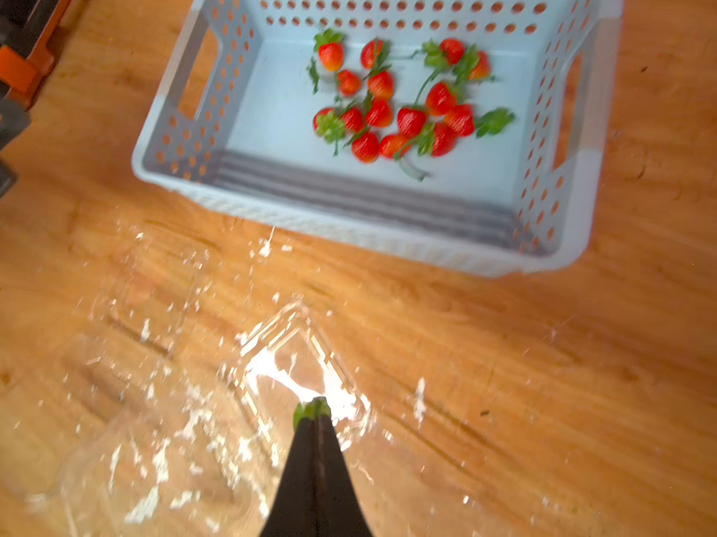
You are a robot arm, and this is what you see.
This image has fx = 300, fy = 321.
For the fingers to point right at the small red green-capped strawberry at x=329, y=40, the wrist-cam view says move up.
The distance from the fingertips to the carried berry at x=380, y=116 is 25.3 centimetres.
The left-right offset of the small red green-capped strawberry at x=329, y=40 with respect to the end effector is 0.9 centimetres to the right.
